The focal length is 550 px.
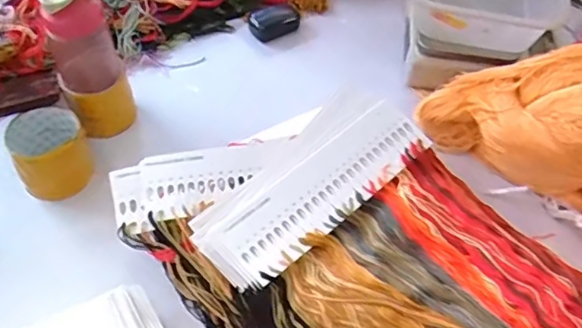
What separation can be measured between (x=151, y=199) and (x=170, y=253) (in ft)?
0.198

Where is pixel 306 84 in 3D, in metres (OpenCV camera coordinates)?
(0.023, -0.119, 0.830)

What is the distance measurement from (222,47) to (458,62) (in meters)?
0.348

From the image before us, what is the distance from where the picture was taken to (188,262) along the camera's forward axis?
1.826ft

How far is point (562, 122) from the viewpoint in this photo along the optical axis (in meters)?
0.603

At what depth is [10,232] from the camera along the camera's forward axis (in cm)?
62.7

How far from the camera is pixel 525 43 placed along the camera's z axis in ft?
2.379

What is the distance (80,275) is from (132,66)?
319mm

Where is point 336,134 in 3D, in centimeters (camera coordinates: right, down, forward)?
(5.2, -3.4, 63.5)

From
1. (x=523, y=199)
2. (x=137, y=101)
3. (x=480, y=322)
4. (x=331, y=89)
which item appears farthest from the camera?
(x=331, y=89)

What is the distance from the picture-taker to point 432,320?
20.16 inches

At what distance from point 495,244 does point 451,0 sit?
17.23 inches

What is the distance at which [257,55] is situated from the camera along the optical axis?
84.5 centimetres

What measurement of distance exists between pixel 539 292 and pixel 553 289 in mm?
14

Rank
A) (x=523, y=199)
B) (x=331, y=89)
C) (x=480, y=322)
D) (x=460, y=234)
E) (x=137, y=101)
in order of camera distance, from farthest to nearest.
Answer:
(x=331, y=89), (x=137, y=101), (x=523, y=199), (x=460, y=234), (x=480, y=322)

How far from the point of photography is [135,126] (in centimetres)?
73.2

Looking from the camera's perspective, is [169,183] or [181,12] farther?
[181,12]

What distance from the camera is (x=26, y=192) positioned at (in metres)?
0.656

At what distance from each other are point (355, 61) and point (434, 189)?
296 mm

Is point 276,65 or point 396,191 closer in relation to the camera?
point 396,191

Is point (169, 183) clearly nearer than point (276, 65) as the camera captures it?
Yes

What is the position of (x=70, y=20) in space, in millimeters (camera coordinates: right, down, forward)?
(-243, -158, 600)

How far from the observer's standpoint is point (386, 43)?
34.33 inches
